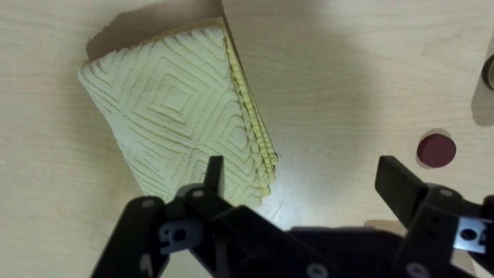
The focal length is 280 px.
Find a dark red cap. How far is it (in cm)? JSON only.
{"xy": [436, 151], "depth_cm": 33.7}
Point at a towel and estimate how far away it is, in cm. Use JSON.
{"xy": [169, 115], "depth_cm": 28.7}
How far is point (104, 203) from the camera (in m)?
0.375
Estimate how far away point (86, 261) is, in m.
0.403
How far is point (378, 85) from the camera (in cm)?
32.5
